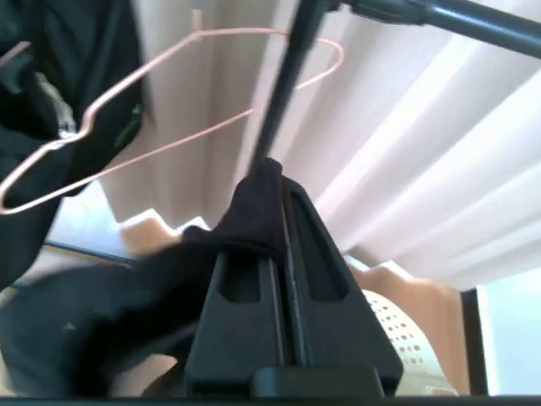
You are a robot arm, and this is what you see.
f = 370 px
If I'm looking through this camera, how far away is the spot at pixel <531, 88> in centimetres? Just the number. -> 57.6
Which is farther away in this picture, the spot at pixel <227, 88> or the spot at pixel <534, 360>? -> spot at pixel <534, 360>
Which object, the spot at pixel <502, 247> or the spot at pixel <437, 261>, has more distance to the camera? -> spot at pixel <437, 261>
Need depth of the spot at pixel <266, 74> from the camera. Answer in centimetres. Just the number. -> 63.1
